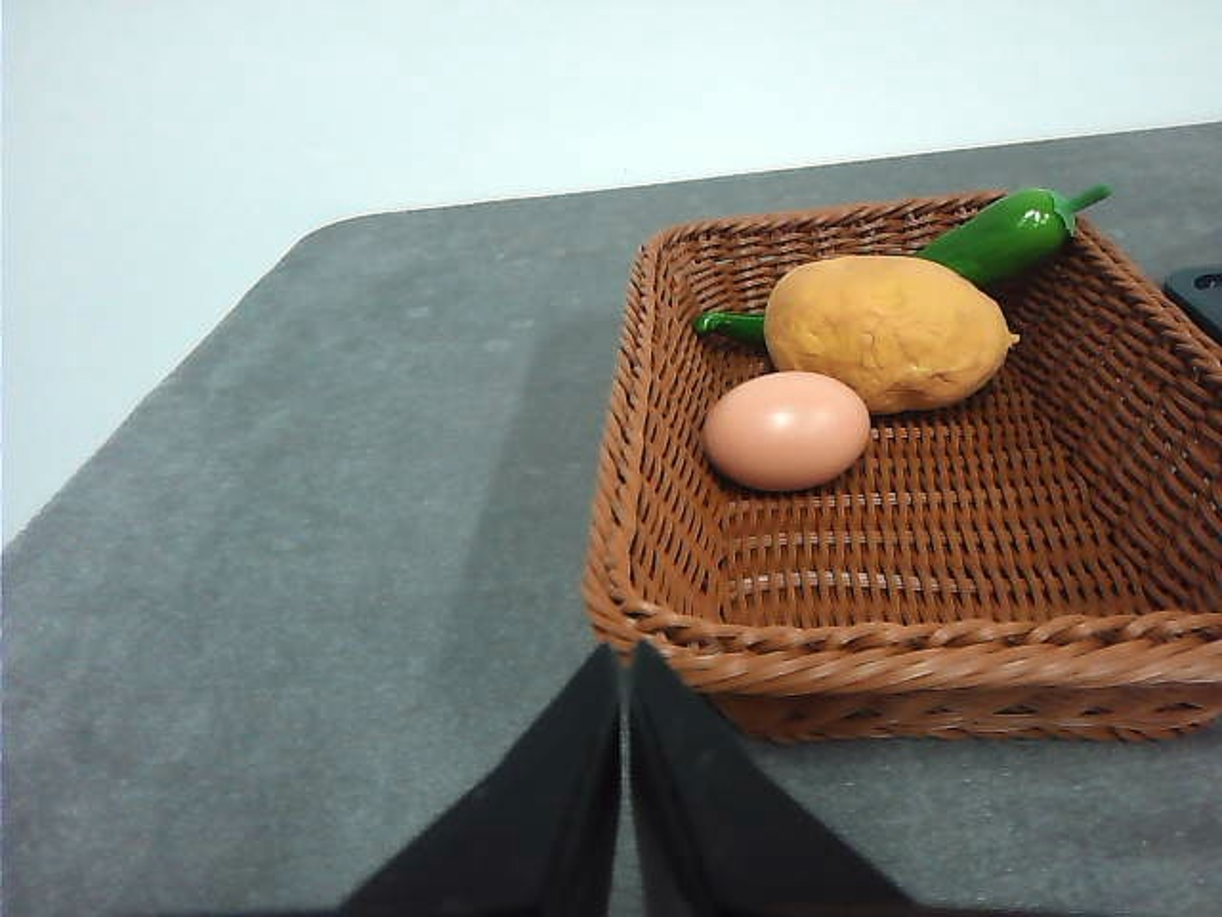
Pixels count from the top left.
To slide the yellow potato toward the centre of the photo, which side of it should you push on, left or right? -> Right
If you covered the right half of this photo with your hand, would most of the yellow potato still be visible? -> No
